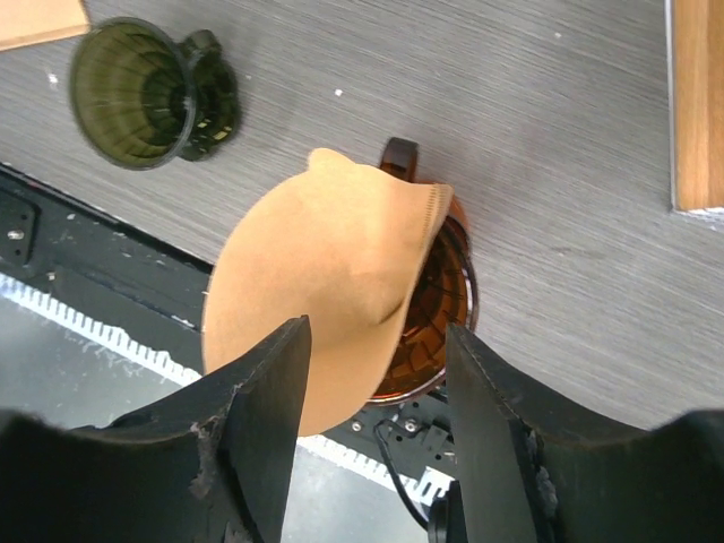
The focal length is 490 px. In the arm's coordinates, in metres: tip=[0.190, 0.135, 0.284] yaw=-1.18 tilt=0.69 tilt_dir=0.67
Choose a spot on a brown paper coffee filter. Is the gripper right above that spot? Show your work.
Brown paper coffee filter: at (327, 248)
Spot straight below the gripper: (455, 223)
Error right in the picture ≈ -0.039 m
Error up in the picture ≈ 0.012 m, ignoring height (the point only appears below the landing spot because of the viewpoint)
Picture right, in the arm's axes = (cos(yaw), sin(yaw)) = (cos(-1.18), sin(-1.18)) = (0.381, -0.925)
Picture up, in the arm's axes = (-sin(yaw), cos(yaw)) = (0.925, 0.381)
Move = error right × picture right + error up × picture up = -0.039 × (0.381, -0.925) + 0.012 × (0.925, 0.381) = (-0.004, 0.041) m
Target = tip + move = (0.190, 0.135) + (-0.004, 0.041) = (0.186, 0.176) m
Length of the move = √((-0.004)² + 0.041²) = 0.041 m
Lined up (within 0.02 m)? 0.041 ≥ 0.02, so no
